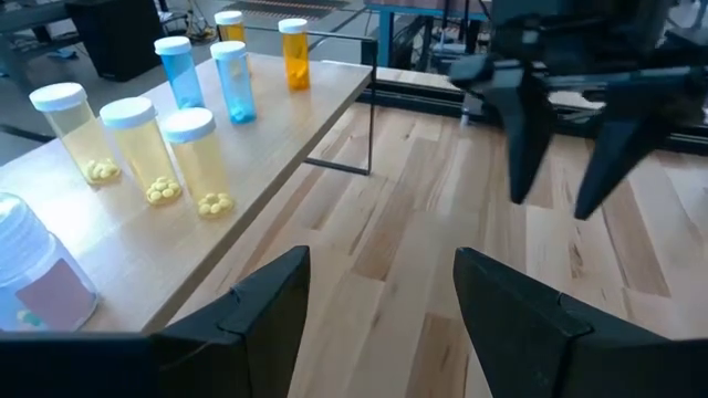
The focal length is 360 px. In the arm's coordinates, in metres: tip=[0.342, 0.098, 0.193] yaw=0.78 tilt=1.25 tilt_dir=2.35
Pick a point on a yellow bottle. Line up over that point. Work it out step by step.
Yellow bottle: at (188, 125)
Where the gripper would land: below the picture
Error right in the picture: about -0.095 m
Error up in the picture: about 0.093 m
Picture right, in the arm's axes = (cos(yaw), sin(yaw)) = (cos(0.78), sin(0.78)) = (0.711, 0.703)
Picture up, in the arm's axes = (-sin(yaw), cos(yaw)) = (-0.703, 0.711)
Move = error right * picture right + error up * picture up = -0.095 * (0.711, 0.703) + 0.093 * (-0.703, 0.711) = (-0.133, -0.001) m
New position = tip + move = (0.342, 0.098) + (-0.133, -0.001) = (0.209, 0.097) m
Distance to move = sqrt((-0.133)^2 + (-0.001)^2) = 0.133 m
Lined up to begin with (within 0.02 m)? 0.133 >= 0.02, so no
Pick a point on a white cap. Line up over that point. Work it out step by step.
White cap: at (62, 95)
Where the gripper would land: below the picture
Error right in the picture: about -0.184 m
Error up in the picture: about 0.130 m
Picture right, in the arm's axes = (cos(yaw), sin(yaw)) = (cos(0.78), sin(0.78)) = (0.711, 0.703)
Picture up, in the arm's axes = (-sin(yaw), cos(yaw)) = (-0.703, 0.711)
Move = error right * picture right + error up * picture up = -0.184 * (0.711, 0.703) + 0.130 * (-0.703, 0.711) = (-0.222, -0.037) m
New position = tip + move = (0.342, 0.098) + (-0.222, -0.037) = (0.120, 0.061) m
Distance to move = sqrt((-0.222)^2 + (-0.037)^2) = 0.225 m
Lined up to begin with (within 0.02 m)? 0.225 >= 0.02, so no
